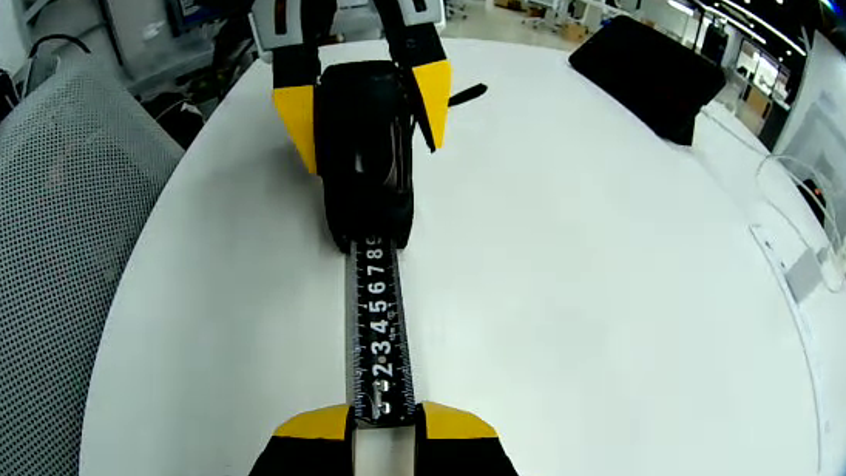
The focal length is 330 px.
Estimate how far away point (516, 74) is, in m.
0.34
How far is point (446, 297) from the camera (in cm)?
16.0
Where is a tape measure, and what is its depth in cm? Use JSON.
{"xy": [385, 401], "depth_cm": 11.7}
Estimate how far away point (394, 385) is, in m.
0.12
